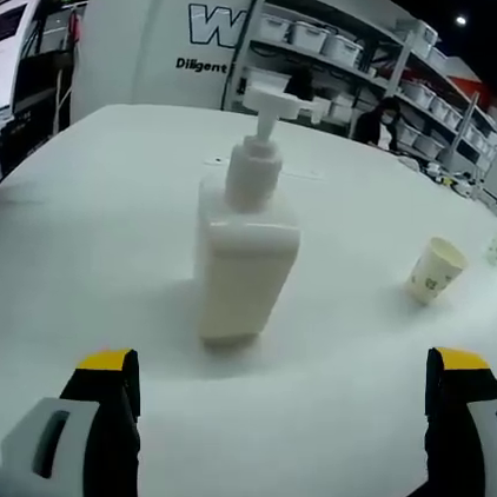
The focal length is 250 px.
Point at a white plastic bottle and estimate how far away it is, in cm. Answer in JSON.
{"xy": [247, 231], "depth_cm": 14.3}
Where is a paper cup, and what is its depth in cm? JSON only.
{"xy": [441, 262], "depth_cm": 27.9}
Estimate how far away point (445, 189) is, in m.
1.17
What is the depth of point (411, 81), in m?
2.37
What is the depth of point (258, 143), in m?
0.13
